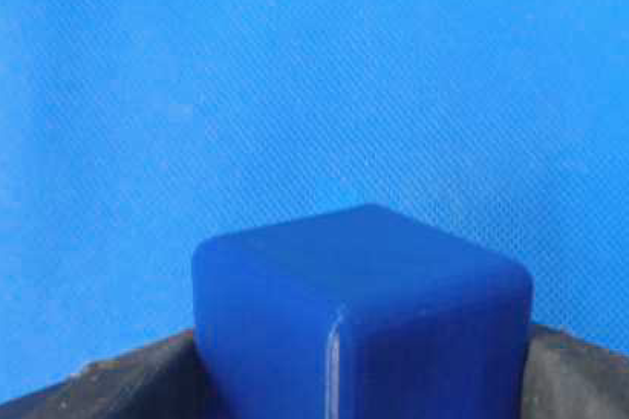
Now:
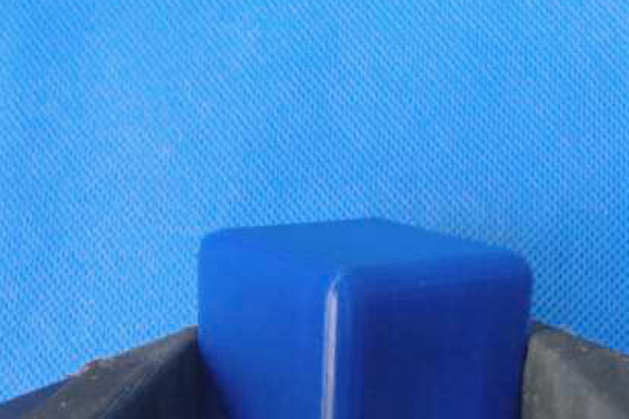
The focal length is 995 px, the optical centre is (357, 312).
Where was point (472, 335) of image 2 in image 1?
moved
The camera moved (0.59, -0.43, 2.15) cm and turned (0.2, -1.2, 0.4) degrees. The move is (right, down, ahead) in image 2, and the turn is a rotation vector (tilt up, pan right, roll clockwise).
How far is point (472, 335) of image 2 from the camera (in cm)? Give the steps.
Same point in image 1: it moved, so can't triangulate
Depth by eye ≈ 13.5 cm
